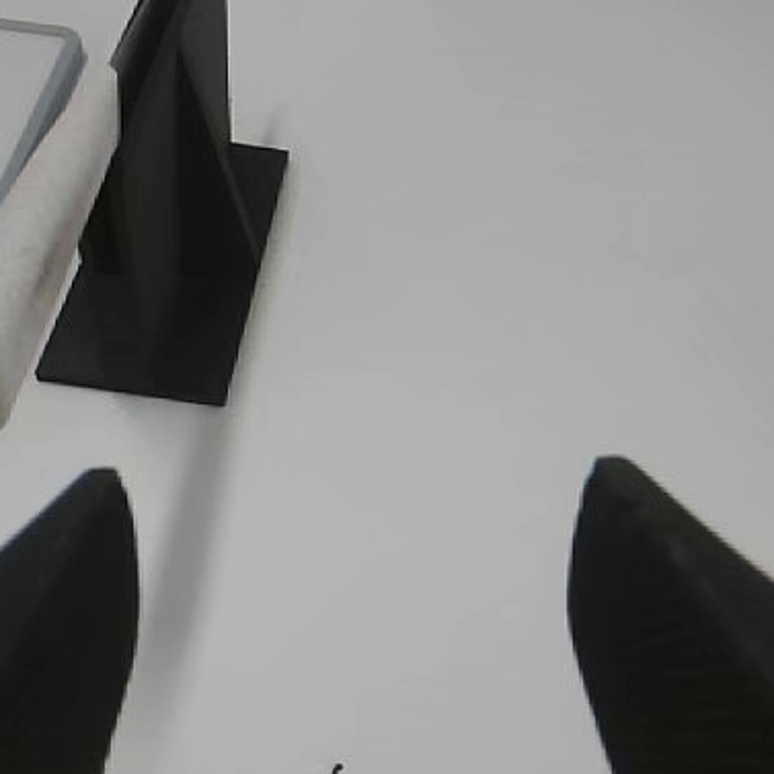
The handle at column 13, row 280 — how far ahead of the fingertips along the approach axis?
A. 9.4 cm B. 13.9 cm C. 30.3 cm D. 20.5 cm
B.

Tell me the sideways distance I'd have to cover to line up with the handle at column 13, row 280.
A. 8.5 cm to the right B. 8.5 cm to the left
B.

